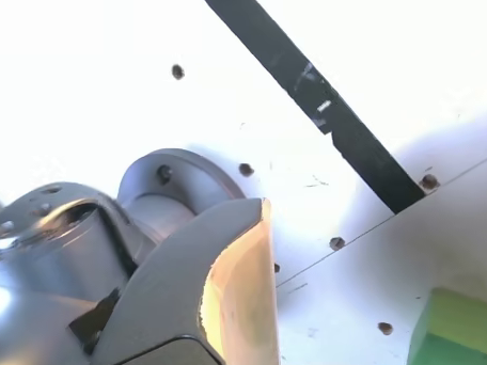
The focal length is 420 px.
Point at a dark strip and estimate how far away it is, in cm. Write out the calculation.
Pixel: (289, 76)
Opposite edges: (300, 106), (327, 82)
Size in pixels = √((327 − 300)² + (106 − 82)²) = 36 px
True size ≈ 1.8 cm
Distance from the camera = focal length × true size / size in pixels = 420 × 1.8 / 36 = 21.0 cm
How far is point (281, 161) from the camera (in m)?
0.238
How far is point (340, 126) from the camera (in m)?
0.214
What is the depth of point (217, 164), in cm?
25.7
